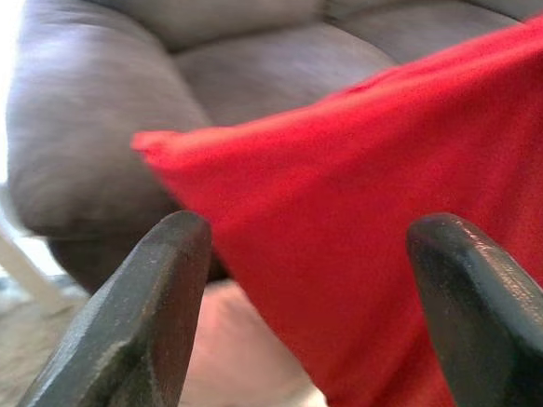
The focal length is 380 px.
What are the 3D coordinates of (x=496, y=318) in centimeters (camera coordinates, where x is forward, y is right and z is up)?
(6.0, 3.7, -1.9)

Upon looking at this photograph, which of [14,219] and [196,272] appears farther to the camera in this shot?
[14,219]

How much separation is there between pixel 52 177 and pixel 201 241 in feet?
1.267

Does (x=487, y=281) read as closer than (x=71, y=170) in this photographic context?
Yes

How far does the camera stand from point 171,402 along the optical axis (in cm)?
7.1

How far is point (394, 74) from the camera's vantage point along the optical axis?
26.0cm

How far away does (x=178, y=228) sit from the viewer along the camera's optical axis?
3.32 inches

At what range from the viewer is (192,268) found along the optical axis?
8.2 centimetres

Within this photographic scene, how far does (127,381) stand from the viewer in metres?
0.055

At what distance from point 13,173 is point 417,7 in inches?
38.39

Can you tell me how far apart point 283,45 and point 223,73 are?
0.518 feet

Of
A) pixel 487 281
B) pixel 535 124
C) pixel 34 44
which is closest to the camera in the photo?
pixel 487 281

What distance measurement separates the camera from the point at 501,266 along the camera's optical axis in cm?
6.7

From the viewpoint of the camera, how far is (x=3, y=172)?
1.432ft

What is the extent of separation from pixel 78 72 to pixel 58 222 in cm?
26.9

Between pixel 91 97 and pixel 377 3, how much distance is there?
2.581 ft

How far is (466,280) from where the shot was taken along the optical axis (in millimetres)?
69

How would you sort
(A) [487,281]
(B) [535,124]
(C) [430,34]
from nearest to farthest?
1. (A) [487,281]
2. (B) [535,124]
3. (C) [430,34]

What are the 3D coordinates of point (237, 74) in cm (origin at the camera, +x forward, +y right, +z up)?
(79.4, -7.3, 27.4)

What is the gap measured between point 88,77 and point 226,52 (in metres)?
0.369

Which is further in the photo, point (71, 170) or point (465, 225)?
point (71, 170)

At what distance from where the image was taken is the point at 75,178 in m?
0.409

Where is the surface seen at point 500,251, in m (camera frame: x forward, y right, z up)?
(0.072, 0.045, -0.009)
